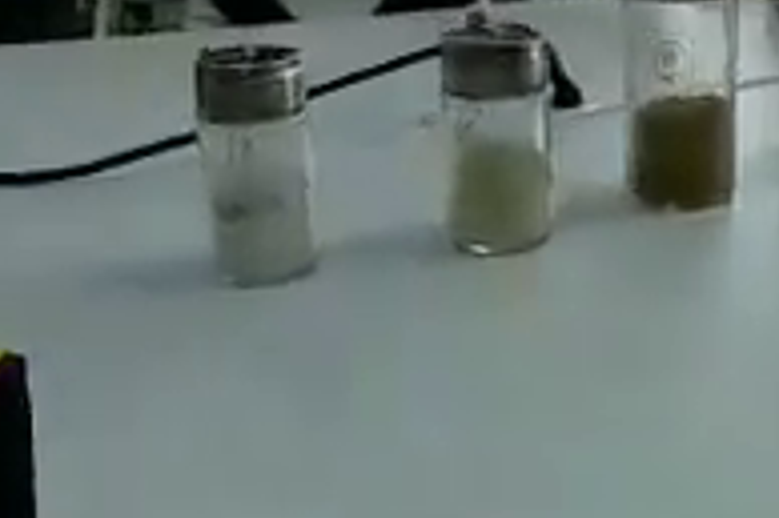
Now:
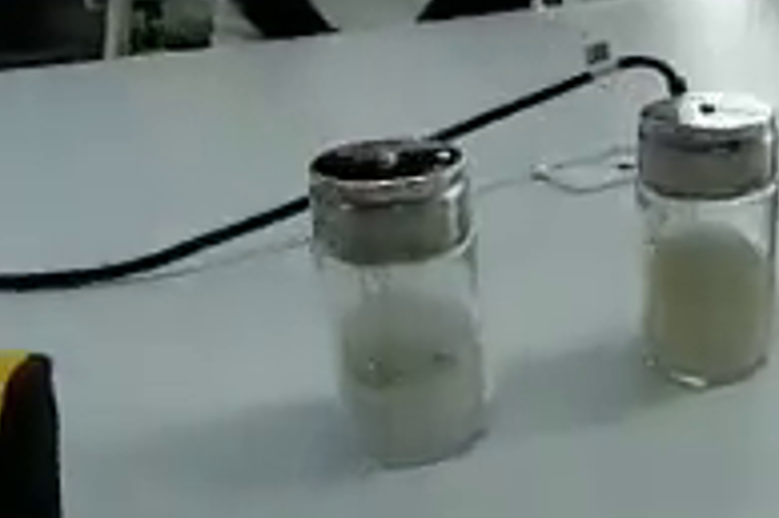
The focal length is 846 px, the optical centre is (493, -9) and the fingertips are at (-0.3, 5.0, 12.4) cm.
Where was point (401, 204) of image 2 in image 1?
[250, 77]
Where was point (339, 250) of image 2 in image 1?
[209, 115]
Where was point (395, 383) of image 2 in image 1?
[244, 216]
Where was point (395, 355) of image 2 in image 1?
[247, 197]
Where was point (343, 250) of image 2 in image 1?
[212, 114]
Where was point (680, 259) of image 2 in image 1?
[482, 157]
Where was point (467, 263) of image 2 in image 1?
[306, 128]
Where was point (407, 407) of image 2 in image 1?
[255, 238]
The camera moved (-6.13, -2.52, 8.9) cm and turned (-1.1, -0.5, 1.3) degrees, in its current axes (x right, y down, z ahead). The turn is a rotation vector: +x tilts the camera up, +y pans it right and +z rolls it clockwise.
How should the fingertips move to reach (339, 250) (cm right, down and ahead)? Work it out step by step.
Same point in image 1: (209, 115)
Lens distortion: small
Without the rotation = (209, 115) rotated by (1.1, 0.5, -1.3) degrees = (221, 104)
Shift in y = 104 - 250 = -146 px
Pixels from centre = 104 - (-9) = 113 px
Depth = (focal length × move down - pixels from centre × move ahead) / shift = (846 × (-2.52) - 113 × 8.9) / (-146) = (-2131.92 - 1005.7) / (-146) = -3137.62 / (-146) = 21.5 cm
Right of the camera ≈ -4.1 cm
Down from the camera ≈ 6.9 cm
Offset = (right, down, depth) - fingertips = (-4.1, 6.9, 21.5) - (-0.3, 5.0, 12.4) = (-3.8, 1.9, 9.1) cm
Between the fingers? no
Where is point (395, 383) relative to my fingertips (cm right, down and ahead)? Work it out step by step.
Same point in image 1: (244, 216)
Lens distortion: too large to triangulate
Depth ≈ 21.2 cm
Right of the camera ≈ -2.7 cm
Down from the camera ≈ 10.7 cm
Offset = (right, down, depth) - fingertips = (-2.7, 10.7, 21.2) - (-0.3, 5.0, 12.4) = (-2.4, 5.7, 8.8) cm
Between the fingers? no
